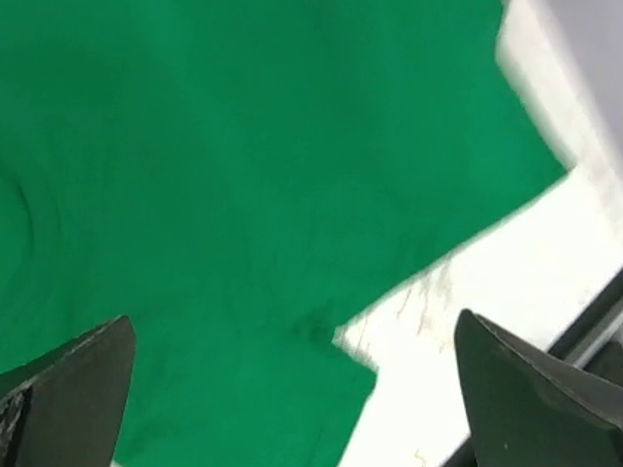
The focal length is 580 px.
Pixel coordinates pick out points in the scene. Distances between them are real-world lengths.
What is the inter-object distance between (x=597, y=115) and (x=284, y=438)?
0.560m

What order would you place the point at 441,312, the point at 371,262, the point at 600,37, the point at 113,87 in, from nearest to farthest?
1. the point at 113,87
2. the point at 371,262
3. the point at 441,312
4. the point at 600,37

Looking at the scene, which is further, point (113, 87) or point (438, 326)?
point (438, 326)

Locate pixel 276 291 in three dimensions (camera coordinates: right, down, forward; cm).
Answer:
(-2.8, 4.8, 46.9)

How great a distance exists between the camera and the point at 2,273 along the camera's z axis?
0.378 meters

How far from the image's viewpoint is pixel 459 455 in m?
0.545

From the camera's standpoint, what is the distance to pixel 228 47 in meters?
0.483

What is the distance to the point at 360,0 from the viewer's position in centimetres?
55.8

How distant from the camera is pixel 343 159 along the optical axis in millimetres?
523

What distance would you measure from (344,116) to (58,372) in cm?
45.5

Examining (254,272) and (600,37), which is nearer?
(254,272)

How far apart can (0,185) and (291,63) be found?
0.258 meters

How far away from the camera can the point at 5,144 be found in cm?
39.5

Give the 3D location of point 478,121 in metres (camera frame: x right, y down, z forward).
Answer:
(0.175, -0.118, 0.614)

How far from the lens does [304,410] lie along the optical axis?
464 millimetres

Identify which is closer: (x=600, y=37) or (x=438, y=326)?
(x=438, y=326)

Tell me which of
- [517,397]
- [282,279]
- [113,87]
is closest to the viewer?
[517,397]

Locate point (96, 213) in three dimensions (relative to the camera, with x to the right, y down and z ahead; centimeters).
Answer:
(-15.6, -1.4, 41.4)

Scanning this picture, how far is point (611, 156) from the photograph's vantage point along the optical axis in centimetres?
72.4

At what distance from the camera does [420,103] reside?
577mm

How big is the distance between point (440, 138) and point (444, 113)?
1.11 inches

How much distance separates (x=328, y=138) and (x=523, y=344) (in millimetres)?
414

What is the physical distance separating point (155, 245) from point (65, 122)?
110 mm
